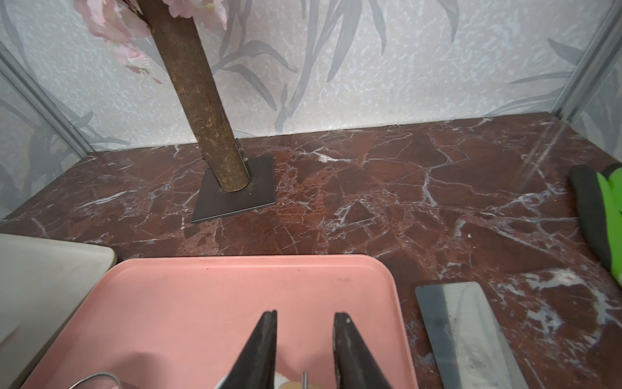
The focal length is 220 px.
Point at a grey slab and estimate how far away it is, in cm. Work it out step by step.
Pixel: (464, 336)
Edges: (432, 350), (501, 329)
Apparent size = sqrt((501 - 432)^2 + (350 - 329)^2) = 72 px
Real size ≈ 6.5 cm
Distance from the camera = focal length * real size / apparent size = 220 * 6.5 / 72 = 19.9 cm
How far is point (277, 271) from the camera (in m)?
0.277
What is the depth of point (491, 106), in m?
0.469
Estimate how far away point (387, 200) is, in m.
0.335
